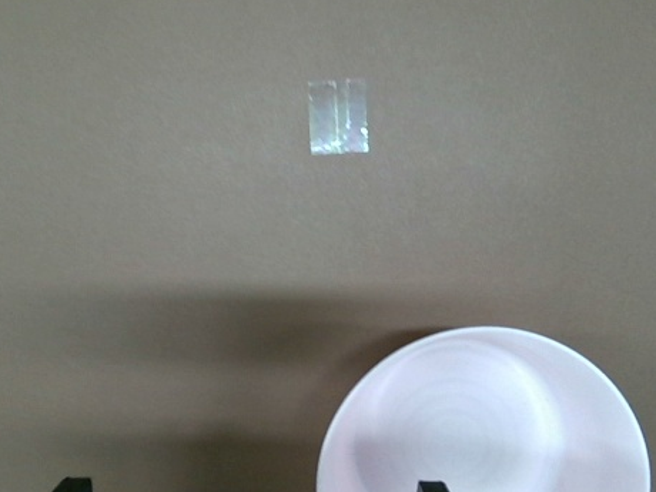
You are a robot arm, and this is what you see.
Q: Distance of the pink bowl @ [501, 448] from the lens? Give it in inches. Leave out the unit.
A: 9.3
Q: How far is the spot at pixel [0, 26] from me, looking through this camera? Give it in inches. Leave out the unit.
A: 8.8
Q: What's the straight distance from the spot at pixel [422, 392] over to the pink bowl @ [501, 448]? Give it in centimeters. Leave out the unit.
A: 4.2
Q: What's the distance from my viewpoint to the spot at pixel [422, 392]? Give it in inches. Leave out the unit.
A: 9.1
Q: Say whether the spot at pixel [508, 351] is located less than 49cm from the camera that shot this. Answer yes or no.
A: Yes
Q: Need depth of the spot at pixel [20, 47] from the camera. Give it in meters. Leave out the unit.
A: 0.224
